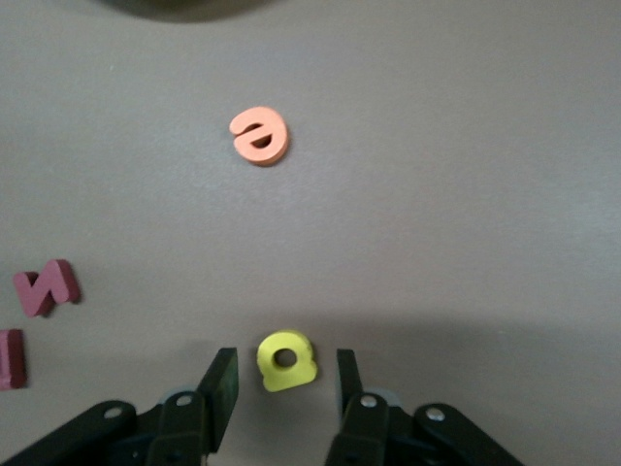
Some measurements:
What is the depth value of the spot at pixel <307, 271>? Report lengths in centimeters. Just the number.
17.8

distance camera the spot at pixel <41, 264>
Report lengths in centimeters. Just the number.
18.6

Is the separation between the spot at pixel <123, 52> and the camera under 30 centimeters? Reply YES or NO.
YES

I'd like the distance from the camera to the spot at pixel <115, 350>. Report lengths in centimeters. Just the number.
18.2

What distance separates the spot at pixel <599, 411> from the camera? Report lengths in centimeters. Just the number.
16.7

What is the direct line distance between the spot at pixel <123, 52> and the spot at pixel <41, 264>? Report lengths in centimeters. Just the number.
11.4

